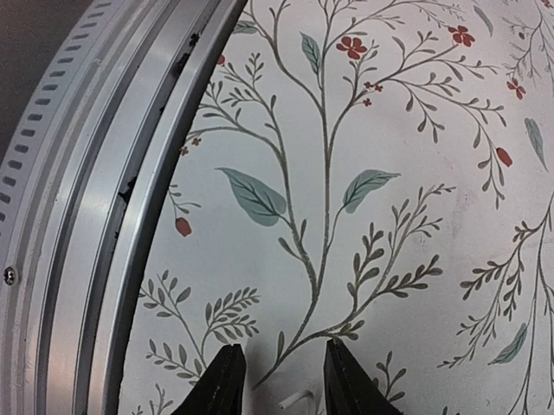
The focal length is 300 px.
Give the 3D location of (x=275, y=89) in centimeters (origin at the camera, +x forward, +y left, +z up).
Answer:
(13.1, 0.1, 5.4)

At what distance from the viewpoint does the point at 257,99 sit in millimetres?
130

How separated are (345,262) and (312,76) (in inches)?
3.42

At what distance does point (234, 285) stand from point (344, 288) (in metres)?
0.04

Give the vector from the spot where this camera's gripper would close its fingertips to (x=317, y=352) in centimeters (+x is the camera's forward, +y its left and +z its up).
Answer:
(1.0, -1.4, -0.4)

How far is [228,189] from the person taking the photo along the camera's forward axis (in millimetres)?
120

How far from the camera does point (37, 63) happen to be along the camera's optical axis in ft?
0.50

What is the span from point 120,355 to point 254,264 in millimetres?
75

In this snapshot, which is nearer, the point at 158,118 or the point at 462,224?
the point at 462,224

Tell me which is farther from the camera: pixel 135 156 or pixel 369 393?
pixel 135 156

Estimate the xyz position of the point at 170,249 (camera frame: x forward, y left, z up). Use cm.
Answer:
(11.6, 4.5, -1.8)

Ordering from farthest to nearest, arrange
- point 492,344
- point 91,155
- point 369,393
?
point 91,155, point 492,344, point 369,393

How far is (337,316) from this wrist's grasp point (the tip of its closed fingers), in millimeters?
26

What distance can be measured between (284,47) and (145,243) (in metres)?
0.12

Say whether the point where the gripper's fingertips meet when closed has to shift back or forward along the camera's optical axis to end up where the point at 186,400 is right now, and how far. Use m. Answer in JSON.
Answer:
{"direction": "back", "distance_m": 0.033}

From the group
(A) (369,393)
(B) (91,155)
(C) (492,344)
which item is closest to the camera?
(A) (369,393)

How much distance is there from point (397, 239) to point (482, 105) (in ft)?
0.29

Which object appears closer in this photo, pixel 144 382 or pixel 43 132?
pixel 144 382

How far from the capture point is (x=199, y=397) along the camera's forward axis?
62 mm

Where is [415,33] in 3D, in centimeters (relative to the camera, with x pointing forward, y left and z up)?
(13.7, -7.9, 9.9)

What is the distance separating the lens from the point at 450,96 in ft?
0.41

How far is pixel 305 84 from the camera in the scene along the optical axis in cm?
13.1

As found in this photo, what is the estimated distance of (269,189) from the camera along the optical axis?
119 mm

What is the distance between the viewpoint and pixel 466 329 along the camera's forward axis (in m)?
0.10

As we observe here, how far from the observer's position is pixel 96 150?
130mm

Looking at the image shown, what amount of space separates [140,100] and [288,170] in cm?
8.6

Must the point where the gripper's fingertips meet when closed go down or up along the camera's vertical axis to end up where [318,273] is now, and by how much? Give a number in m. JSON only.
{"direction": "up", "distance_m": 0.026}
